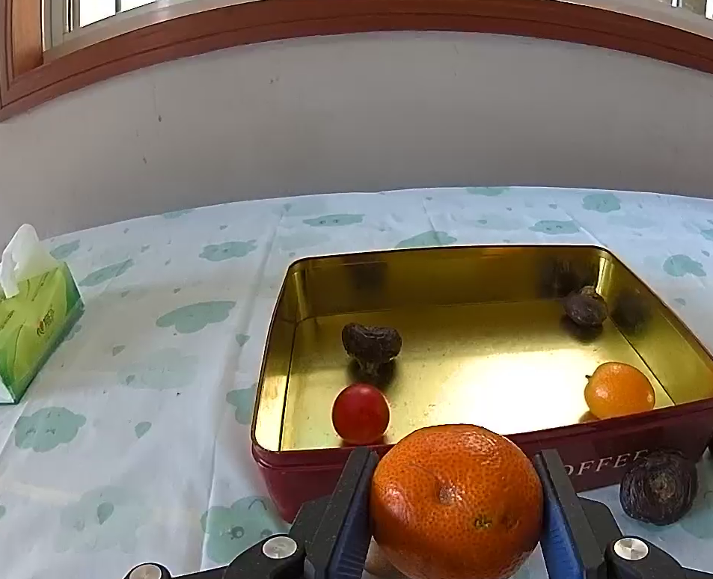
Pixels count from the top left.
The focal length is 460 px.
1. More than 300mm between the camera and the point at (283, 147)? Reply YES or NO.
YES
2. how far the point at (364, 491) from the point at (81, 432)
approximately 252mm
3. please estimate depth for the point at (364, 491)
approximately 99mm
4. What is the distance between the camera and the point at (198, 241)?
approximately 509mm
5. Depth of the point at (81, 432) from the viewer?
approximately 259mm
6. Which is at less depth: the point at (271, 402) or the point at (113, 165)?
the point at (271, 402)
